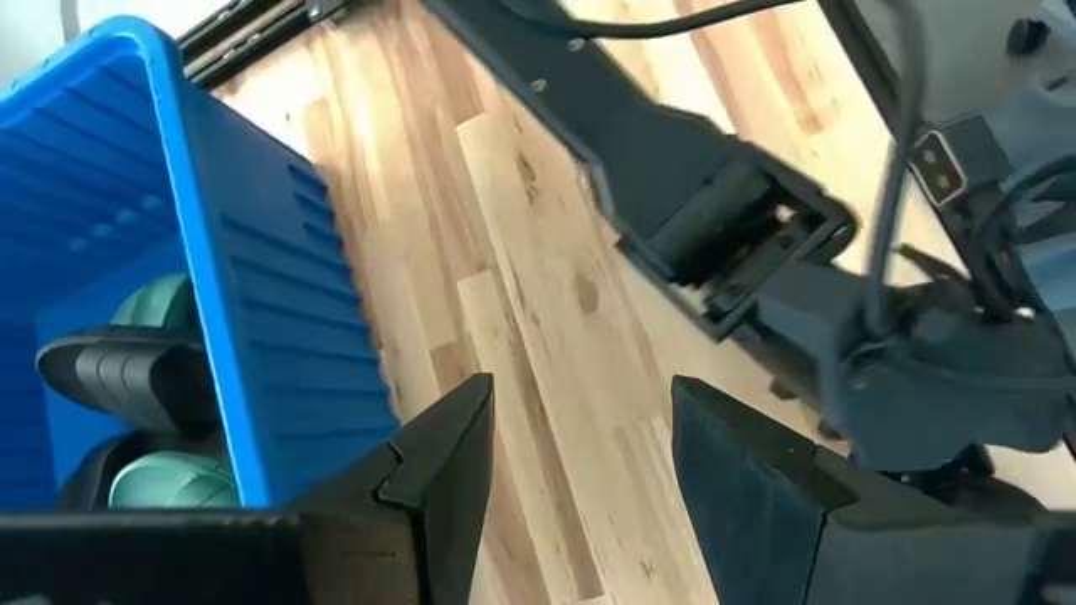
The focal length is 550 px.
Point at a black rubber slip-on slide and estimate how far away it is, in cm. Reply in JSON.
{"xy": [128, 370], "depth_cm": 42.2}
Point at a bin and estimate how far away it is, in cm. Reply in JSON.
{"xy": [152, 187], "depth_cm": 51.9}
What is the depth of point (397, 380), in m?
0.50
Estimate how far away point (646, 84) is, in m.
0.46
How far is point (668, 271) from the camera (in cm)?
25.6
